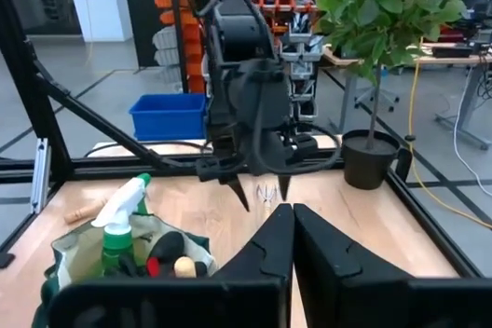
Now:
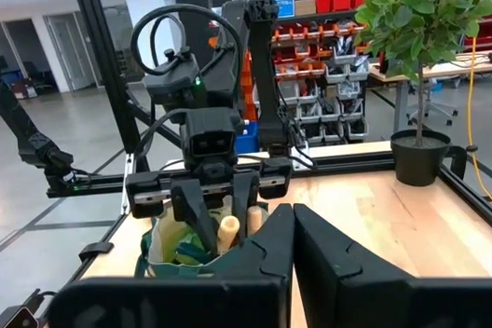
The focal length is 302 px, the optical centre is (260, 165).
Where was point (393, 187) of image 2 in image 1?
[340, 189]
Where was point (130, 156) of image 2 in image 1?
[43, 141]
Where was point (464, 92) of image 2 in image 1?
[406, 81]
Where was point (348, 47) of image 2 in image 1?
[304, 26]
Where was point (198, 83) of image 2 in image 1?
moved
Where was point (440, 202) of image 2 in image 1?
[384, 208]
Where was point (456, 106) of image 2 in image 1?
[398, 93]
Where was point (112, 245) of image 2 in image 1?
[12, 257]
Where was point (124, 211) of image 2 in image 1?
[34, 210]
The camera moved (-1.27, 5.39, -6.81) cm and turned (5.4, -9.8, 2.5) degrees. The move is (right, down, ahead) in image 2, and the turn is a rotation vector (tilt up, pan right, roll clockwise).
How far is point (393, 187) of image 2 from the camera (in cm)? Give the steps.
In image 1: (340, 189)
Lens distortion: small
With the camera's turn undone = (340, 189) rotated by (-5.4, 9.8, -2.5) degrees = (402, 216)
Shift in y = 216 - 187 = 29 px
Pixels from centre = 216 - 165 = 51 px
Depth = (focal length * move down - pixels from centre * move ahead) / shift = (302 * 5.39 - 51 * (-6.81)) / 29 = (1627.78 - (-347.31)) / 29 = 1975.09 / 29 = 68.1 cm
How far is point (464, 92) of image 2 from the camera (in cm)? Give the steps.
In image 1: (406, 81)
Lens distortion: small
With the camera's turn undone = (406, 81) rotated by (-5.4, 9.8, -2.5) degrees = (468, 96)
Shift in x = 468 - 464 = 4 px, too small to triangulate
Estimated depth: about 411.3 cm
